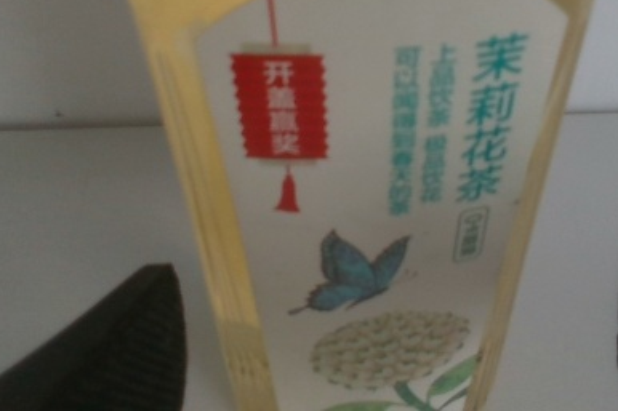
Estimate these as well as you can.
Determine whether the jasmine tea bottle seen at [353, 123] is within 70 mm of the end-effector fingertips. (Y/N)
Y
